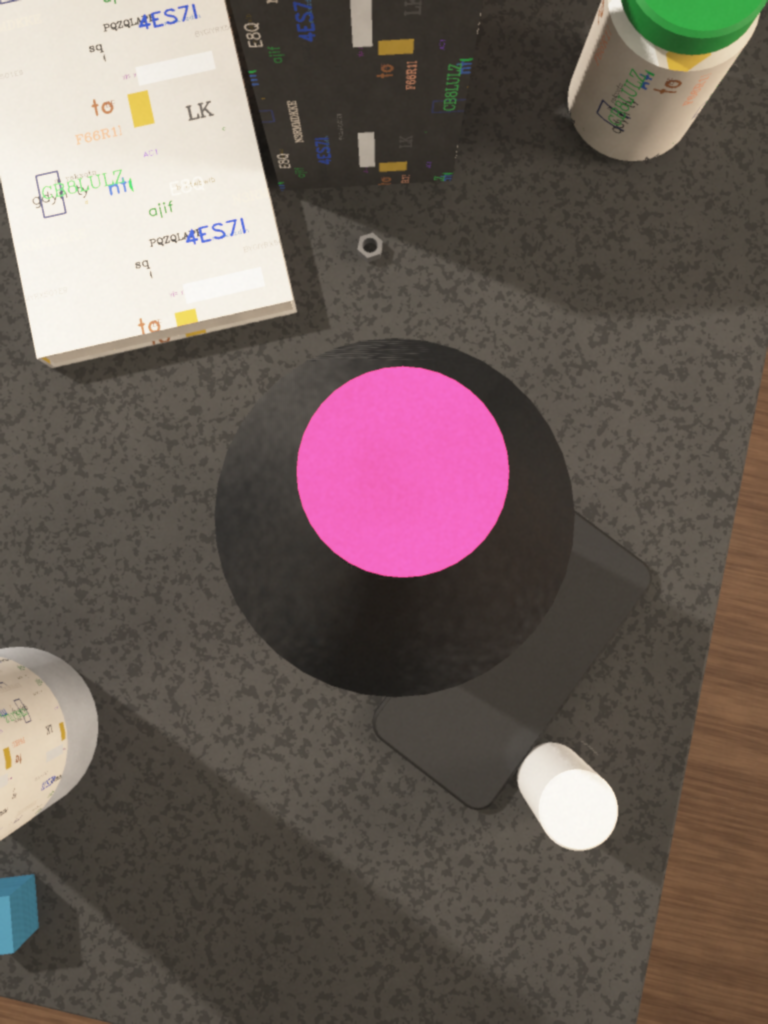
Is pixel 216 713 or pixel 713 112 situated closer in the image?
pixel 216 713

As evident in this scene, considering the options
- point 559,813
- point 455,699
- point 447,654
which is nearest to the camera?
point 447,654

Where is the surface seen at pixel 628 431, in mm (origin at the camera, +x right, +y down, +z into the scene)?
(136, -45, 423)

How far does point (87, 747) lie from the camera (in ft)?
1.30

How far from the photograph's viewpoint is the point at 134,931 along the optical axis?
401 millimetres

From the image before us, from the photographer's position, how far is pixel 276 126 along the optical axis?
372mm

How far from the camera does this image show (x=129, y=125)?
0.42 meters

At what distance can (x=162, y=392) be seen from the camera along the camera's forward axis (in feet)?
1.39

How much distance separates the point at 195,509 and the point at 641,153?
12.43 inches

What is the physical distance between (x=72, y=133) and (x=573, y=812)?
43.5cm

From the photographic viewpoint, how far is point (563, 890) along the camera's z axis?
0.40 meters

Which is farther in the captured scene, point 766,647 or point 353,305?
point 766,647

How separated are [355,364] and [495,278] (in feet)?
0.95

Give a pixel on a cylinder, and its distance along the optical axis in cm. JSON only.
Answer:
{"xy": [567, 797], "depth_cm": 35.0}

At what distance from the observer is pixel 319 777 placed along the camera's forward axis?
0.41 metres

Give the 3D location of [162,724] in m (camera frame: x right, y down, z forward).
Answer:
(-0.119, 0.114, 0.410)

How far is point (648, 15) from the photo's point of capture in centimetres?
33.6

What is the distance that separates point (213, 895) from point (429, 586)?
0.34 meters
